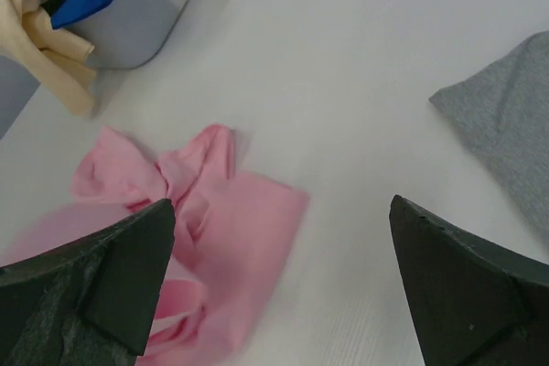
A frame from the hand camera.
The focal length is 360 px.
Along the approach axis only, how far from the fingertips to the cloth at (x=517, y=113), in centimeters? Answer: The cloth at (x=517, y=113): 17.0 cm.
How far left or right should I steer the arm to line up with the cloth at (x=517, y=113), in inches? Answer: That's 8.7 in to the right.
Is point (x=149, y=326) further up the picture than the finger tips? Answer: No.
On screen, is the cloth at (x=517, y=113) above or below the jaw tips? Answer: The cloth at (x=517, y=113) appears above the jaw tips in the picture.
